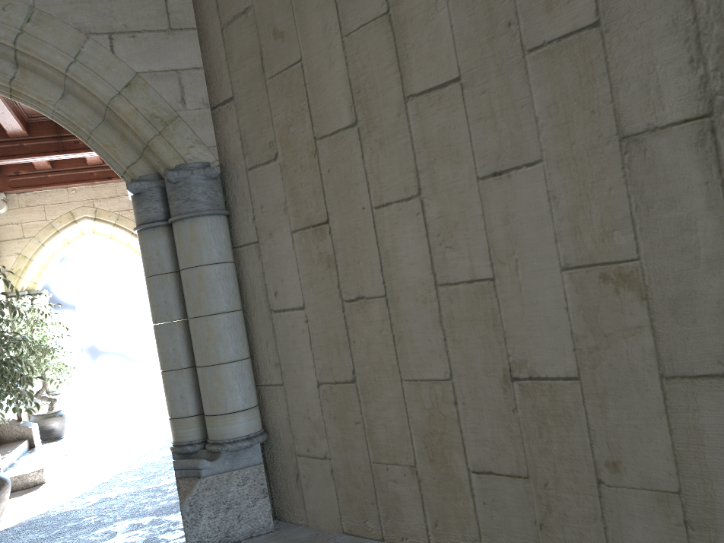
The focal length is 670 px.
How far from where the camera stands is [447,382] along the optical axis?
2.45 metres

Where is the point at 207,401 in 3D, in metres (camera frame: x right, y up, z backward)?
(-0.72, -0.61, -3.13)

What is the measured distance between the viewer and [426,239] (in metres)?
2.46

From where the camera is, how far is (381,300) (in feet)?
8.67

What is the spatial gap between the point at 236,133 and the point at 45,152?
15.0 ft

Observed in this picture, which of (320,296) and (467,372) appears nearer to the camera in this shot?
(467,372)

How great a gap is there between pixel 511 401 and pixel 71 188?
299 inches

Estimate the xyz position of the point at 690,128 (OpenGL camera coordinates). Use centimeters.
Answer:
(87, 38, -180)

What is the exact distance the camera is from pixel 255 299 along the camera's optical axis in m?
3.22

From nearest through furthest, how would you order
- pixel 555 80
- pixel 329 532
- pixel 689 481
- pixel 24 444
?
pixel 689 481
pixel 555 80
pixel 329 532
pixel 24 444

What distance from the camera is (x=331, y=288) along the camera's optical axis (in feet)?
9.32

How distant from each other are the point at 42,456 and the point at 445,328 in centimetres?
462

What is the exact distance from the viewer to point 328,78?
2.73 metres

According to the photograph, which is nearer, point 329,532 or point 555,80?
point 555,80

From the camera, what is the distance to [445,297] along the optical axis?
242 centimetres

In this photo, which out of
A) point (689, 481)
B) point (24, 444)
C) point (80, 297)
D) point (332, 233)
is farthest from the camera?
point (80, 297)

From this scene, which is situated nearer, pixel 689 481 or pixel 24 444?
pixel 689 481

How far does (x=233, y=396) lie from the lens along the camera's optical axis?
3.10m

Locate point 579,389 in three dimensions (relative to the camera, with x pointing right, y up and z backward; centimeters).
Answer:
(68, -37, -208)

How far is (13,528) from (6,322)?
1.24m

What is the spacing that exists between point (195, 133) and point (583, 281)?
6.46 feet

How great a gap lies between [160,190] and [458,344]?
5.54 ft

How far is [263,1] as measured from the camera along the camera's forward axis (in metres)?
2.97
